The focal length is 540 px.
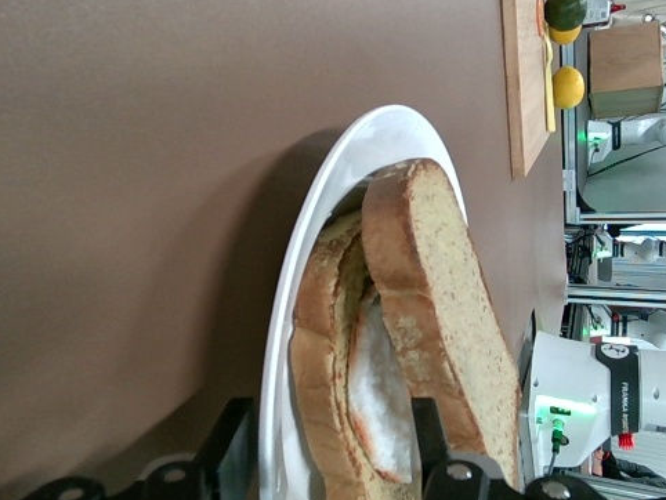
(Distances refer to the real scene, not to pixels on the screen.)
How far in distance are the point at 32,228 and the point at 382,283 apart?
10.5 cm

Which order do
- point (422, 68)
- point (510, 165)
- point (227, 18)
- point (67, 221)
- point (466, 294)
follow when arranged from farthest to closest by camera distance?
1. point (510, 165)
2. point (422, 68)
3. point (466, 294)
4. point (227, 18)
5. point (67, 221)

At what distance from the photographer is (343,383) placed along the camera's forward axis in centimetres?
20.0

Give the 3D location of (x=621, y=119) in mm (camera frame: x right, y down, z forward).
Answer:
(1282, -580, 2270)

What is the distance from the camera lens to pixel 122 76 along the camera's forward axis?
0.460 feet

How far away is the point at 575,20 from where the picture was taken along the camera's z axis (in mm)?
780

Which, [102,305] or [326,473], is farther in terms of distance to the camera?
[326,473]

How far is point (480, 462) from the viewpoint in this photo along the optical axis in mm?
121

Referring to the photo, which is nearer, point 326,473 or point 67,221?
point 67,221

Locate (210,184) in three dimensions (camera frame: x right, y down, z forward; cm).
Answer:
(-3.8, -2.1, 17.1)

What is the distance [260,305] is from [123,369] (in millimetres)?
60

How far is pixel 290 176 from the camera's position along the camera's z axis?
0.693 feet

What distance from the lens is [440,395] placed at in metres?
0.18

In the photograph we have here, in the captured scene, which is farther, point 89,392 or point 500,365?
point 500,365

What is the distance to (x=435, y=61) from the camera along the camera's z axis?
376 millimetres

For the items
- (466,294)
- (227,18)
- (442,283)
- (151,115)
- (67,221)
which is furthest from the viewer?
(466,294)

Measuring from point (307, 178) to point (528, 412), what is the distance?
0.62m

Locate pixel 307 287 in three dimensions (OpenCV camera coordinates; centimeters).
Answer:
(-0.9, 1.4, 19.6)

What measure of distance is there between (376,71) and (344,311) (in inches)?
5.76

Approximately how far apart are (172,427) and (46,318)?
2.11 inches

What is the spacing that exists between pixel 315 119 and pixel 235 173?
0.06m

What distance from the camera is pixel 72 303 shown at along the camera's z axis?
13.1 centimetres

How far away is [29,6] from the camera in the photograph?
0.389 feet
